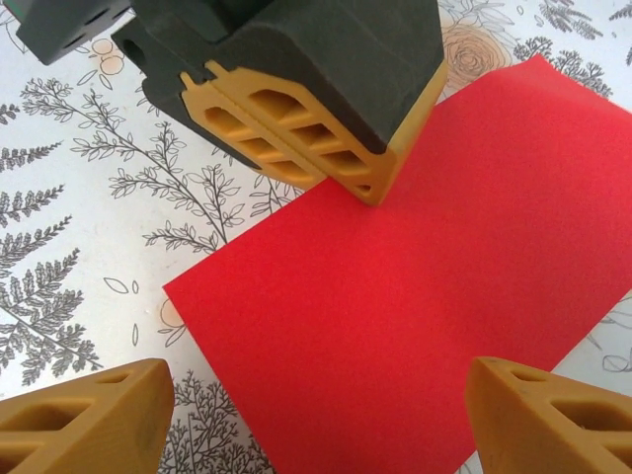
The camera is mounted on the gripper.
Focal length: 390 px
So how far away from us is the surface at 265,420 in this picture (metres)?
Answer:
0.111
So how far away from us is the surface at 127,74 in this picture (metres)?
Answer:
0.157
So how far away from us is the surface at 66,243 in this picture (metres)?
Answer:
0.132
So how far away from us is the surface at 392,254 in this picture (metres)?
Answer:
0.124
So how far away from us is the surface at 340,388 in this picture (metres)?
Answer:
0.113
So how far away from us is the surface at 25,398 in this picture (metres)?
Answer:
0.072
